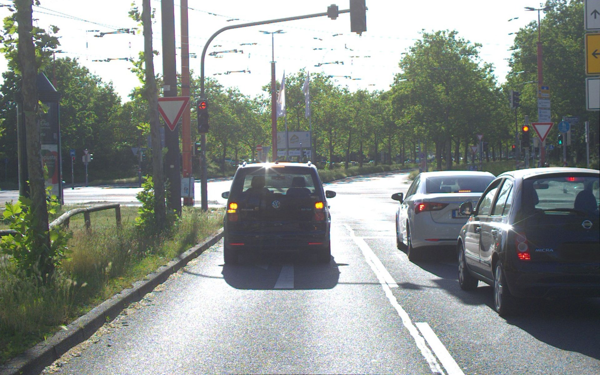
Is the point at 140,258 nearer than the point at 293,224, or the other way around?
the point at 140,258

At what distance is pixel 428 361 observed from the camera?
851cm

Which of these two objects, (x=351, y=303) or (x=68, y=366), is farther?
(x=351, y=303)

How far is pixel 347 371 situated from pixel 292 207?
8.67m

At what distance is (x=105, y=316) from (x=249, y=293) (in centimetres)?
324

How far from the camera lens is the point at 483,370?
8.15 m

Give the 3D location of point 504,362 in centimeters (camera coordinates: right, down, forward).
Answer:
(162, 140, 842)

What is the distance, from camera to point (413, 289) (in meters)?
13.4

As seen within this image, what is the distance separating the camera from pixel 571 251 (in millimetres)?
10319

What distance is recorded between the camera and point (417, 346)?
362 inches

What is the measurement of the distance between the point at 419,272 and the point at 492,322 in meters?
4.93

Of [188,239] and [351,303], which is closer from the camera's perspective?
[351,303]

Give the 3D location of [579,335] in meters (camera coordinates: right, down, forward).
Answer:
(2.61, 1.40, 9.95)

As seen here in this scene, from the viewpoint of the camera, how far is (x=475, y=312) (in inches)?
450

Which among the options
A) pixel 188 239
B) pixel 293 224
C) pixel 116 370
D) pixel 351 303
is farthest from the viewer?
pixel 188 239

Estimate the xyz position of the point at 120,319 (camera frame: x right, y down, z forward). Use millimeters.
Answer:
(-1756, 1336, 10608)

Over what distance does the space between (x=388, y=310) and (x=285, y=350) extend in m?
2.76

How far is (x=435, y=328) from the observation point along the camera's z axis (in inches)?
404

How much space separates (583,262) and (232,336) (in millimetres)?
3561

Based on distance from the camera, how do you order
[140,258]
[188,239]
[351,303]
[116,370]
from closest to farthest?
[116,370]
[351,303]
[140,258]
[188,239]

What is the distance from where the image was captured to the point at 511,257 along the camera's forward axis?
1062 cm

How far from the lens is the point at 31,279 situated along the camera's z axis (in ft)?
38.3

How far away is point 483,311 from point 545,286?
118 centimetres
